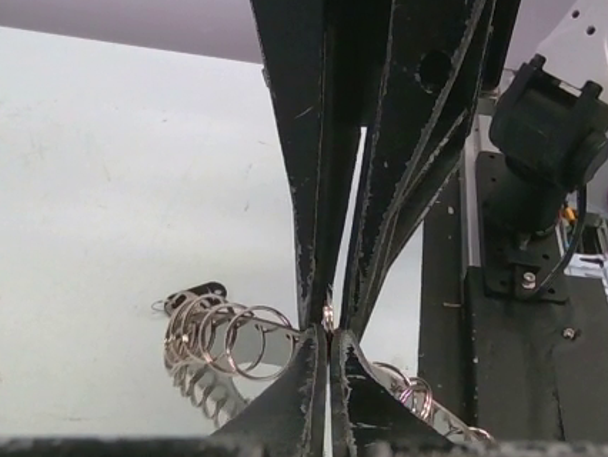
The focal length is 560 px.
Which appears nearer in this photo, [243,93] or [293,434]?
[293,434]

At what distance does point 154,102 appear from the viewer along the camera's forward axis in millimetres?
641

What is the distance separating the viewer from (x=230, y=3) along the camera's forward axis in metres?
0.743

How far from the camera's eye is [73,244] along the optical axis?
1.556 ft

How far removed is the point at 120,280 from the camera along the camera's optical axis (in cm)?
44.8

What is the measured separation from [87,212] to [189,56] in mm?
301

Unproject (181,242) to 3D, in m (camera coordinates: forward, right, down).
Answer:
(0.484, -0.104, 0.012)

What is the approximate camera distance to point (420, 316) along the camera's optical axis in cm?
44.2

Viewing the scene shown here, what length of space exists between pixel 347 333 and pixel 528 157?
34.3 cm

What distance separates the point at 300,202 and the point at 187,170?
1.385 ft

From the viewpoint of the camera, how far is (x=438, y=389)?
1.288ft

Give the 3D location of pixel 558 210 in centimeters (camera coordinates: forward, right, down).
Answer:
(47.7, 22.3, -1.6)

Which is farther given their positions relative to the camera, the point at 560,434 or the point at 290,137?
the point at 560,434

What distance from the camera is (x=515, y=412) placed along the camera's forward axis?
0.372 meters

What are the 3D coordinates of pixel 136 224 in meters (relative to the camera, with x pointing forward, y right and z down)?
(0.496, -0.146, -0.002)

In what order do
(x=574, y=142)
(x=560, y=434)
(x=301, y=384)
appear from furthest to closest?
(x=574, y=142)
(x=560, y=434)
(x=301, y=384)

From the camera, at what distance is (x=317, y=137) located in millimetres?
144

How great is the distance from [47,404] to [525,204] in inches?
15.69

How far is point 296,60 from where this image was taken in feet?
0.458

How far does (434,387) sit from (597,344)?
138 mm

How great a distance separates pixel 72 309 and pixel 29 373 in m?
0.059

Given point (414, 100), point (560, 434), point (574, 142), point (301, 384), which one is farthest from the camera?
point (574, 142)
